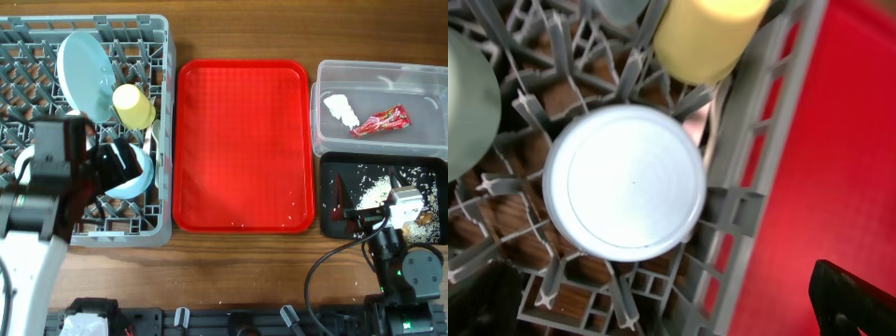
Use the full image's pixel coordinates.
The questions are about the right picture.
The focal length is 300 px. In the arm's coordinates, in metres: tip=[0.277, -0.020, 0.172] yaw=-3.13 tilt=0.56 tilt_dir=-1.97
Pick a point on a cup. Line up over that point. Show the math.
Cup: pixel (707, 34)
Where the gripper would land: (627, 231)
Error right in the image ≈ 0.050 m
Error up in the image ≈ 0.127 m
Image right, in the arm's axes = (cos(yaw), sin(yaw)) = (cos(-3.13), sin(-3.13)) = (-1.000, -0.012)
Image up, in the arm's axes = (-sin(yaw), cos(yaw)) = (0.012, -1.000)
Move = error right · image right + error up · image up = 0.050 · (-1.000, -0.012) + 0.127 · (0.012, -1.000) = (-0.048, -0.128) m
Target = tip + move = (0.277, -0.020) + (-0.048, -0.128) = (0.229, -0.148) m
Distance to move = √((-0.048)² + (-0.128)²) = 0.137 m
Lined up to begin with (within 0.02 m)? 0.137 ≥ 0.02, so no
